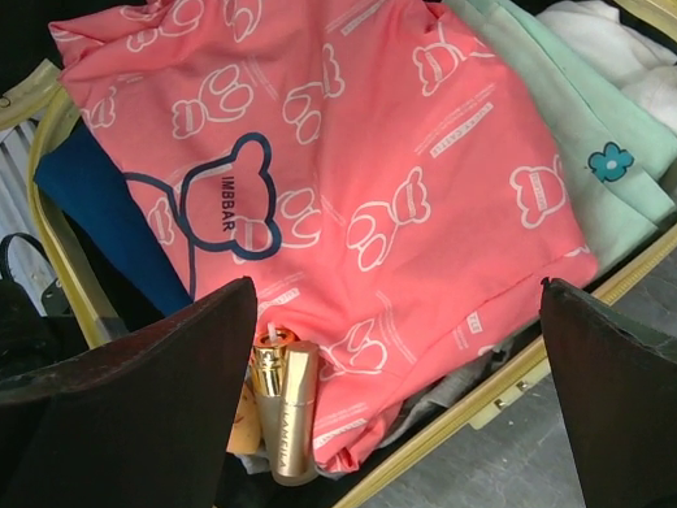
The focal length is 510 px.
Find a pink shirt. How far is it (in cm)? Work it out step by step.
Pixel: (317, 138)
Edges: (169, 256), (470, 31)
Size in pixels = √((470 - 169)² + (256 - 31)²) = 376 px
True size ≈ 24.2 cm
Distance = focal length · true size / size in pixels = 510 · 24.2 / 376 = 32.8 cm
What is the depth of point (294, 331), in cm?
31.8
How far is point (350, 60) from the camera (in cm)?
29.8
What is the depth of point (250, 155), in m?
0.345
